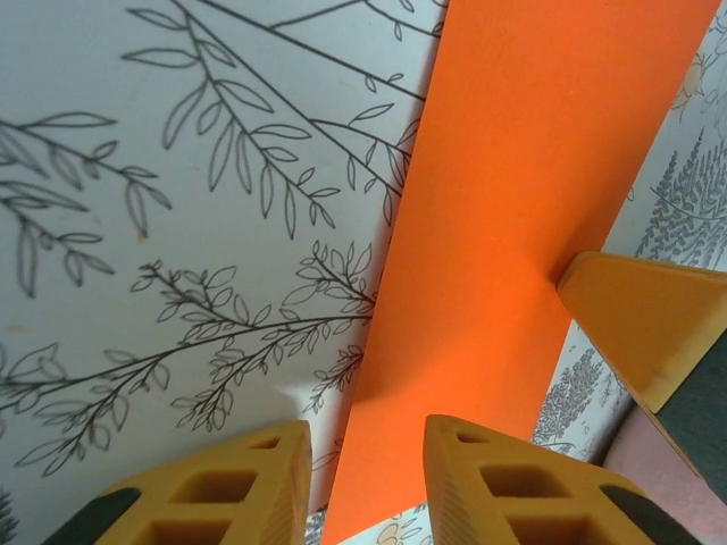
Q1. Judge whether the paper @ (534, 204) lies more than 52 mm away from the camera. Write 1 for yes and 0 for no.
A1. 1

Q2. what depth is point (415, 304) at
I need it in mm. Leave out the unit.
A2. 101

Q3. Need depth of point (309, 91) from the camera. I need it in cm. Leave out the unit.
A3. 6.7

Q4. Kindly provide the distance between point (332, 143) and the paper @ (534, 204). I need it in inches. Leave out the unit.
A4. 2.5

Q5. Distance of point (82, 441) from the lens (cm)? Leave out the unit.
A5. 6.7

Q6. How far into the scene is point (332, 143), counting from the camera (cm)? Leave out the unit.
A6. 7.3

